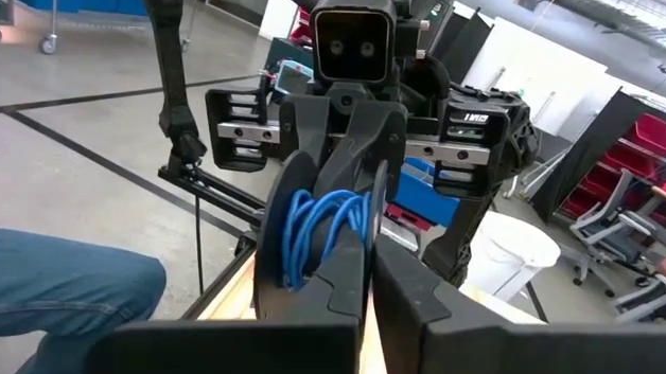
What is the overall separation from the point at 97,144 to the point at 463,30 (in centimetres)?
334.8

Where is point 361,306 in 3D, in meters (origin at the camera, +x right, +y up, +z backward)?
(0.005, -0.022, -0.063)

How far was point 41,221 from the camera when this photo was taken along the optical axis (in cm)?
147.4

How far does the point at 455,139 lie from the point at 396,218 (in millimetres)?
2136

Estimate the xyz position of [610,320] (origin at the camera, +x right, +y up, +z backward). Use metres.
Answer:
(2.220, -1.069, -2.696)

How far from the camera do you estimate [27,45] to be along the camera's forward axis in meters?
2.81

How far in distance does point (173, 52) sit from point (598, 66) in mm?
4957

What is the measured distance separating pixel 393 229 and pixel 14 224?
1.94 metres

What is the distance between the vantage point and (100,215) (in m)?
1.63

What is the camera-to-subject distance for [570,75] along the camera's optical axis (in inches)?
161.72

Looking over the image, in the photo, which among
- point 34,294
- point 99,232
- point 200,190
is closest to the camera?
point 34,294

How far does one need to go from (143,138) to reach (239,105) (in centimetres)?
244.4

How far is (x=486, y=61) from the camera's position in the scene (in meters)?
4.25

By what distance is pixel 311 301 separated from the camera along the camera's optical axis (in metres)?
0.06

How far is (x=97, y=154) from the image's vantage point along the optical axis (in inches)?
78.52

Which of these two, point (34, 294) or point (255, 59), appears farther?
point (255, 59)

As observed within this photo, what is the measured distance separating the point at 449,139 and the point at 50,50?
12.162 feet

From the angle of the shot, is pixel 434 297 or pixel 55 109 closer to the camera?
pixel 434 297

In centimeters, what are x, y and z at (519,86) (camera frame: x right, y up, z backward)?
(234.7, 126.9, -428.6)

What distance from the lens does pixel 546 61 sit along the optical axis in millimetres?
4106

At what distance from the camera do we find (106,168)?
75.66 inches

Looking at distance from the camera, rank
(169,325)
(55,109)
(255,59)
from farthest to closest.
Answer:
1. (255,59)
2. (55,109)
3. (169,325)

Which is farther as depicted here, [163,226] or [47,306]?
[163,226]
